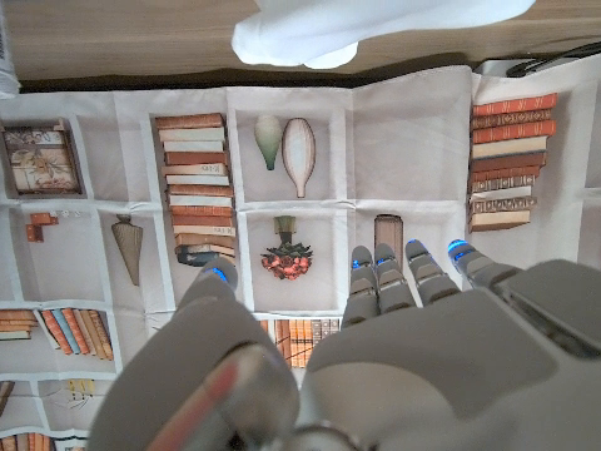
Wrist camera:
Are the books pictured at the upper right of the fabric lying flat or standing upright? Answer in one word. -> Flat
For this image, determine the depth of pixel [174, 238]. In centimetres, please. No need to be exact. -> 57 cm
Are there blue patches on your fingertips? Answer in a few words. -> Yes, there are.
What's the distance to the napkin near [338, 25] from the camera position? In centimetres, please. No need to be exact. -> 16 cm
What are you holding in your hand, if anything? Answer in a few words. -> Nothing that can be seen.
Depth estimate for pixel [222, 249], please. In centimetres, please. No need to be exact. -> 55 cm
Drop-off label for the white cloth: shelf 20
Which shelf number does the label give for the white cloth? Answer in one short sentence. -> The white cloth should go on shelf 20.
